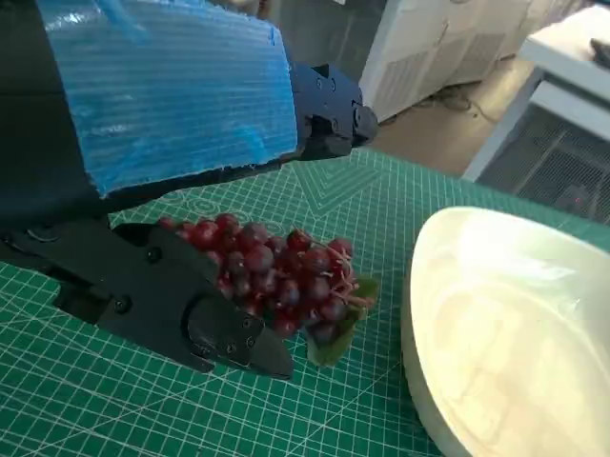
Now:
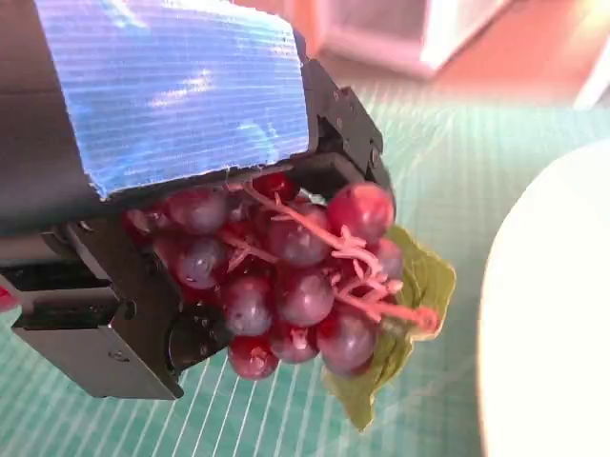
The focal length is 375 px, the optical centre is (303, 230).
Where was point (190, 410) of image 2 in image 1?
hidden
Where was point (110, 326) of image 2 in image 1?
moved
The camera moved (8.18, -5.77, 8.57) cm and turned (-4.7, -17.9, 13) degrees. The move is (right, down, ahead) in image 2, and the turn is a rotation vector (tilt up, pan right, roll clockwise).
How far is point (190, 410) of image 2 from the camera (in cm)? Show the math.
Same point in image 1: hidden, so can't triangulate
Depth by eye ≈ 18.0 cm
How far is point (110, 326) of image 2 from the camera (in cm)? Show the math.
Same point in image 1: it moved, so can't triangulate
Depth by eye ≈ 8.4 cm
